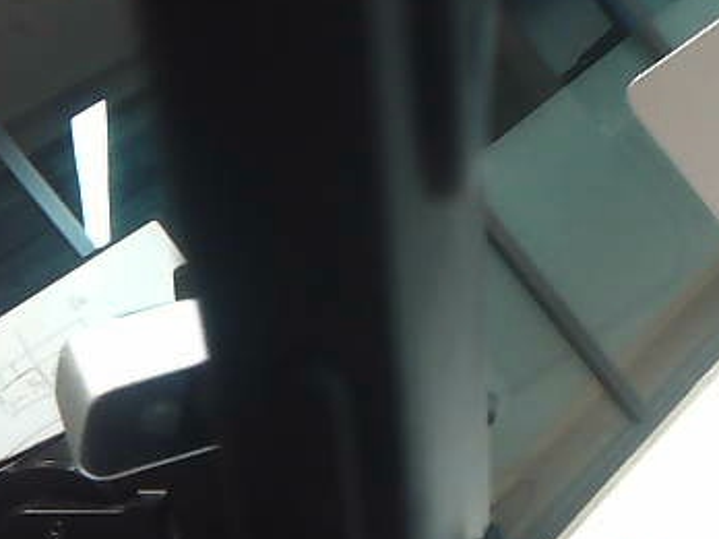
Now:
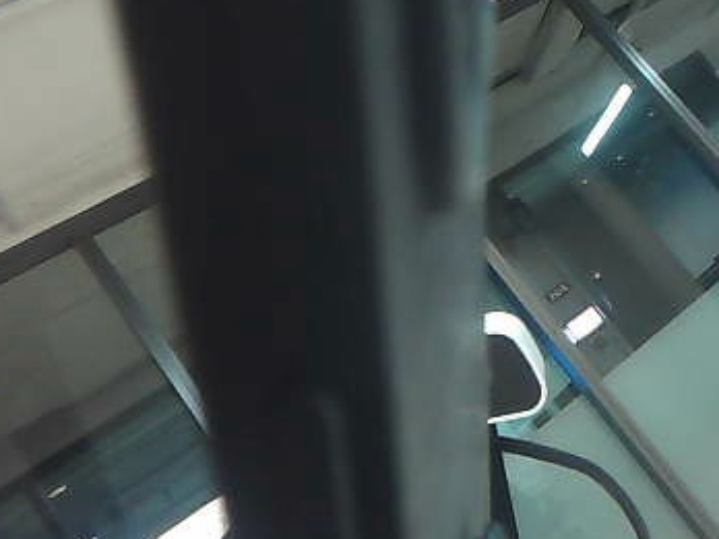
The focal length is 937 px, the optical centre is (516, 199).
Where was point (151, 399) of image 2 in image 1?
out of view
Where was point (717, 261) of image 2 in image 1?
[580, 60]
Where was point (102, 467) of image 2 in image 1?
out of view
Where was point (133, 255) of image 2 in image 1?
out of view
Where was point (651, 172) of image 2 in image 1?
out of view
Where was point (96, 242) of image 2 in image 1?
out of view
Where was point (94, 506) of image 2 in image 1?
out of view
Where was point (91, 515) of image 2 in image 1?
out of view
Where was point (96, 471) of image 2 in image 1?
out of view
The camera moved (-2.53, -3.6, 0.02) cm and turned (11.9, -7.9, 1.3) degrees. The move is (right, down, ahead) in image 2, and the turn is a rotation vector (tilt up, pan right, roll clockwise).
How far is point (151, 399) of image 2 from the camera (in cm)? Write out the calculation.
In image 1: out of view, so can't triangulate
Depth by eye: about 311.5 cm
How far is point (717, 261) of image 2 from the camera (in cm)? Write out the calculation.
In image 1: (580, 60)
Lens distortion: small
Without the rotation = (580, 60) rotated by (-11.9, 7.9, -1.3) degrees = (710, 252)
Disparity in y = 252 - 261 = -9 px, too small to triangulate
Depth by eye: about 361.4 cm
